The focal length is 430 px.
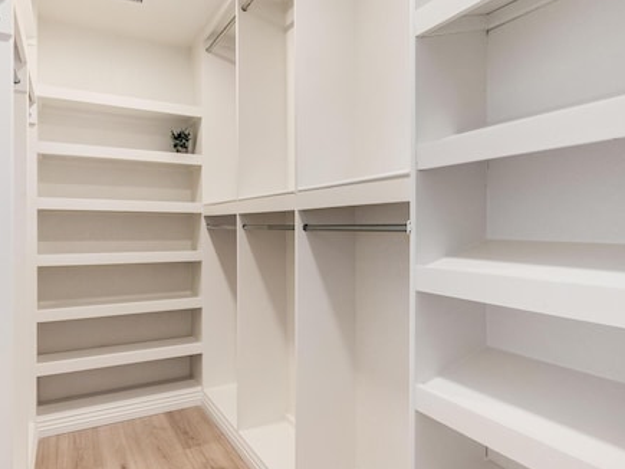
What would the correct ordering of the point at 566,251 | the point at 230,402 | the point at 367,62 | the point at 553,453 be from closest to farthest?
the point at 553,453
the point at 566,251
the point at 367,62
the point at 230,402

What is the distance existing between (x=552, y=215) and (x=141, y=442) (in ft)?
7.78

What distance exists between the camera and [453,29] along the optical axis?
1.12m

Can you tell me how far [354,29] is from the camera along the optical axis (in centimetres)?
183

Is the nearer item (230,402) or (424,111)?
(424,111)

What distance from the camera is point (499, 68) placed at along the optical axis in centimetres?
119

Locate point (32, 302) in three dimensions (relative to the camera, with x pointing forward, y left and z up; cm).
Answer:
(227, 152, -37)

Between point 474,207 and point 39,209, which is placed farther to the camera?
point 39,209

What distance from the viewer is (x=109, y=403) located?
2683mm

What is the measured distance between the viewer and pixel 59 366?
2.46m

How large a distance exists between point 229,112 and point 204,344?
5.19 feet

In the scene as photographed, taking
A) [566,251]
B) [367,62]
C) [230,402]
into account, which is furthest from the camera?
[230,402]

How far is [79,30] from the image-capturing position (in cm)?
272

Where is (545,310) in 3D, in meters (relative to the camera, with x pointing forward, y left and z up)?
(0.83, -0.44, -0.14)

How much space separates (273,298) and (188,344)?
0.82m

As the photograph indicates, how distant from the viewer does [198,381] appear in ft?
9.89

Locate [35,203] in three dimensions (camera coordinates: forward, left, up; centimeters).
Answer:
(235, 157, 18)

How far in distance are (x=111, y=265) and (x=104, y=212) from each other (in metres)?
0.36

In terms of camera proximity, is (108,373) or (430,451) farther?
(108,373)

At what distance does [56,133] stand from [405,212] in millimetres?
2338

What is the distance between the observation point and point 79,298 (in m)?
2.74

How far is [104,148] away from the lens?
253cm

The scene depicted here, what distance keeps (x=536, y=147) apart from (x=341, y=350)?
50.2 inches
